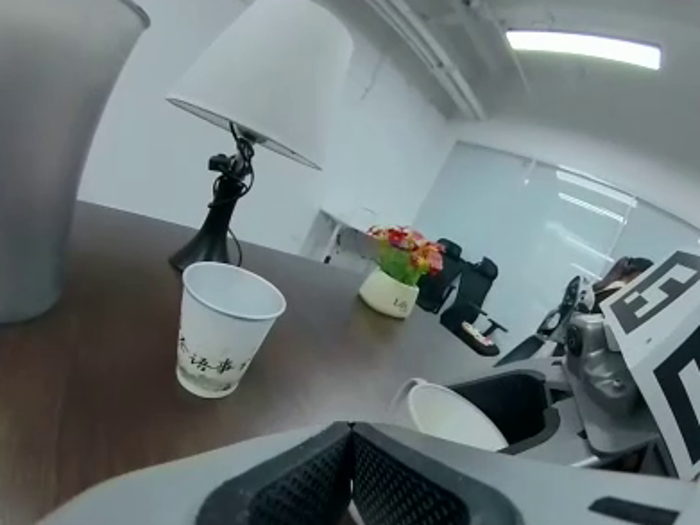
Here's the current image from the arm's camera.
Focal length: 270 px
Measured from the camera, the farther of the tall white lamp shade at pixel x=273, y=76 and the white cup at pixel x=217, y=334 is the tall white lamp shade.
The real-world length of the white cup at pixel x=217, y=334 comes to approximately 4.0 inches.
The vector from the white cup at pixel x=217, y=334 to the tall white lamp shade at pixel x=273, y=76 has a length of 9.8 inches.
